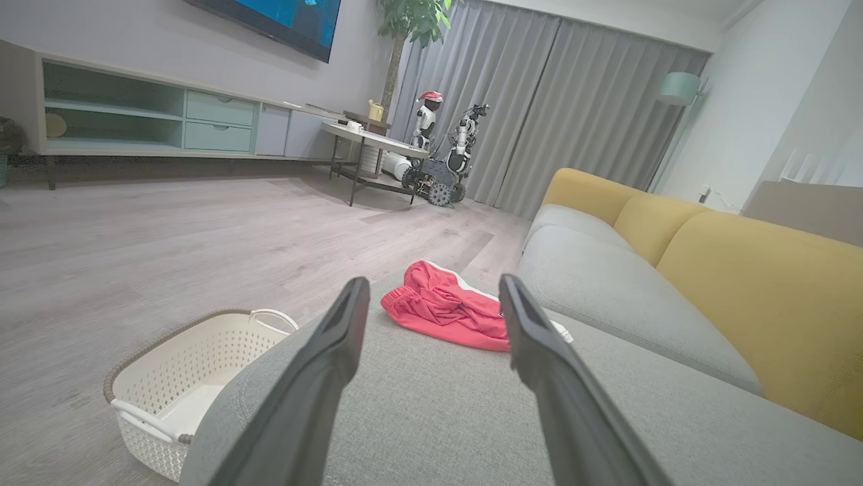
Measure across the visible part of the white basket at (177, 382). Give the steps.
Actual size ≈ 29.2 cm
Edge pixels: (127, 447), (235, 310)
Size in the image = √((235 − 127)² + (447 − 310)²) = 174 px
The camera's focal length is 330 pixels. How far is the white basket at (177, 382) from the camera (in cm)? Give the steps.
Depth = focal length × actual size / size in the image = 330 × 29.2 / 174 = 55.4 cm
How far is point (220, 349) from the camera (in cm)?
69.8
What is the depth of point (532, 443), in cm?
31.0
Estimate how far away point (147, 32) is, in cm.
153.6
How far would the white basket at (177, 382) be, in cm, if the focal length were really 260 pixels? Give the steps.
Depth = focal length × actual size / size in the image = 260 × 29.2 / 174 = 43.6 cm
